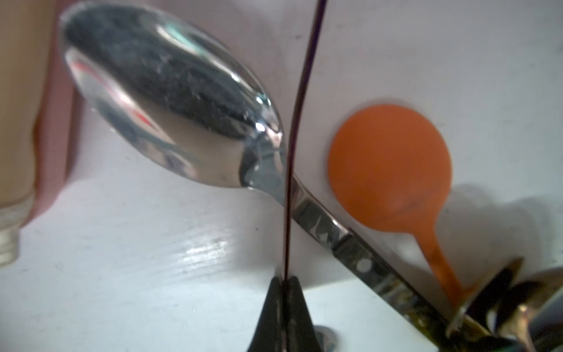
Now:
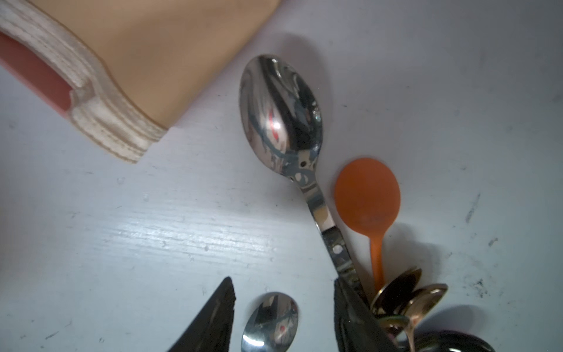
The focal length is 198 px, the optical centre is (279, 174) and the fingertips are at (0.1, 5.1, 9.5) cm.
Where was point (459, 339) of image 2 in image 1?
out of view
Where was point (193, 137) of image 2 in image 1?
[107, 183]
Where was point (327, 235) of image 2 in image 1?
[340, 252]
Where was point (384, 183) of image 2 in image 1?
[413, 135]
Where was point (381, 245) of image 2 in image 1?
[436, 237]
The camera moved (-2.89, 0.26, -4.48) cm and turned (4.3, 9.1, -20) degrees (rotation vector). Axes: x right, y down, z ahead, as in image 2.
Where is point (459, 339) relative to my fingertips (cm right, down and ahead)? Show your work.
In image 1: out of view, so can't triangulate
Estimated depth ~ 14.5 cm
Right of the camera ~ 13.2 cm
Down from the camera ~ 11.3 cm
From the fingertips = (right, down, depth) - fingertips = (13.2, 11.3, 14.5) - (0.1, 5.1, 9.5) = (13.1, 6.2, 5.0) cm
Between the fingers? no
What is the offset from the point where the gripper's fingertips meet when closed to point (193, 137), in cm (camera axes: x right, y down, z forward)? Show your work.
In image 1: (107, 183)
Lens distortion: small
Corrected for the turn = (107, 183) rotated by (-4.3, -9.1, 20) degrees = (51, 125)
Shift in x = 51 - 193 = -142 px
Pixels from centre = 51 - 279 = -228 px
Depth = (focal length * move right - pixels from centre * move ahead) / shift = (198 * (-2.89) - (-228) * (-4.48)) / (-142) = (-572.22 - 1021.44) / (-142) = -1593.66 / (-142) = 11.2 cm
Right of the camera = (x - centre x) * depth / focal length = (193 - 279) * 11.2 / 198 = -4.9 cm
Down from the camera = (y - centre y) * depth / focal length = (137 - 174) * 11.2 / 198 = -2.1 cm
From the fingertips = (right, down, depth) - fingertips = (-4.9, -2.1, 11.2) - (0.1, 5.1, 9.5) = (-5.0, -7.2, 1.7) cm
Between the fingers? no
